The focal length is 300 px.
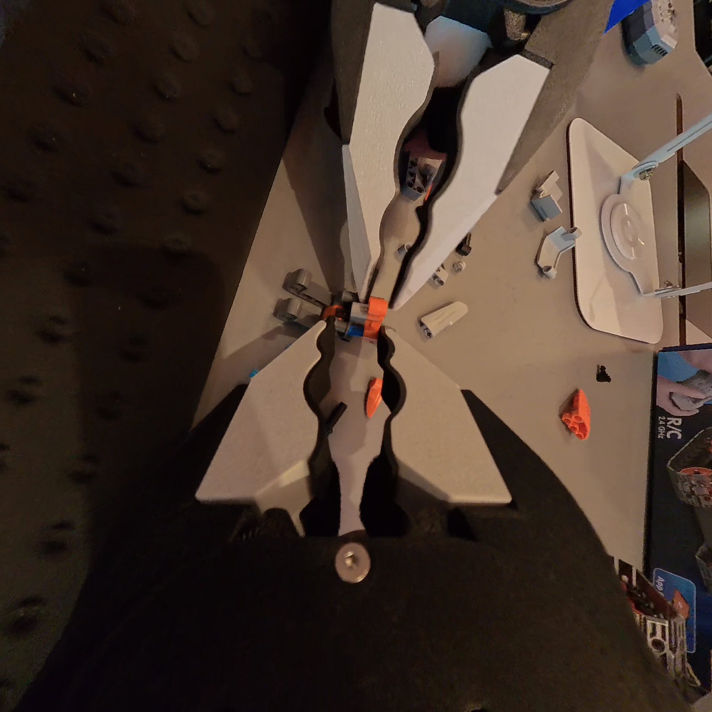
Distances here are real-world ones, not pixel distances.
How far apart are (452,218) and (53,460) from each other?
0.558 ft

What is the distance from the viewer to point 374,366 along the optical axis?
18.1cm

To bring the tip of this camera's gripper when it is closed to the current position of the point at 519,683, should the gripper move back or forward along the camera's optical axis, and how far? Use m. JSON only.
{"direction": "back", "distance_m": 0.114}

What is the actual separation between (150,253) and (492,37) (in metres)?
0.153

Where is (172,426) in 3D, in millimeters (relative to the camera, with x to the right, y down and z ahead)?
(-73, 28, 119)

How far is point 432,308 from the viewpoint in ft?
0.675

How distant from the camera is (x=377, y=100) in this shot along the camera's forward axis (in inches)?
4.32

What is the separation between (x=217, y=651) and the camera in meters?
0.040

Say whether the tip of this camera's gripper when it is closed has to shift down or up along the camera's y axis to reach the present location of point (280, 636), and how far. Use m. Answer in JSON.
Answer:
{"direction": "down", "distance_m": 0.054}

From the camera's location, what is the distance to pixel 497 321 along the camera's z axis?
9.17 inches

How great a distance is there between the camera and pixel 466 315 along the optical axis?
0.719ft

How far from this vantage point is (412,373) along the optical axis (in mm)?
99

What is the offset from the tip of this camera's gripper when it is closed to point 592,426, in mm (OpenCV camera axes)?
(215, 79, 120)

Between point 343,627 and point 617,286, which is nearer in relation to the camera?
point 343,627

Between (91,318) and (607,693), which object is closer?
(607,693)

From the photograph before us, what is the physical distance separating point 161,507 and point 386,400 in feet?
0.245

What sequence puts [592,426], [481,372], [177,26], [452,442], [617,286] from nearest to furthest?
1. [452,442]
2. [177,26]
3. [481,372]
4. [592,426]
5. [617,286]

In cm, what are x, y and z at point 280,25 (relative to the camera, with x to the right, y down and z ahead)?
(-3.9, -17.0, 15.4)

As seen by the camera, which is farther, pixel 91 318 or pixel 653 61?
pixel 653 61

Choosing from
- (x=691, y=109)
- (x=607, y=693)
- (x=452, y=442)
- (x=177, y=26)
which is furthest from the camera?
(x=691, y=109)

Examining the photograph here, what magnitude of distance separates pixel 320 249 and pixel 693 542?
1.314 feet

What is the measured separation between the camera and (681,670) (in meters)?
0.146

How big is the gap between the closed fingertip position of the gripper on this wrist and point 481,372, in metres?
0.117

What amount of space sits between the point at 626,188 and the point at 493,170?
354 mm

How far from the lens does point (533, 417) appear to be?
23.9 centimetres

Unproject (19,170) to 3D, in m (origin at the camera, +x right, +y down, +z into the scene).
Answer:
(-0.116, -0.064, 0.103)

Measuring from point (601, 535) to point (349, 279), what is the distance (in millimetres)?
311
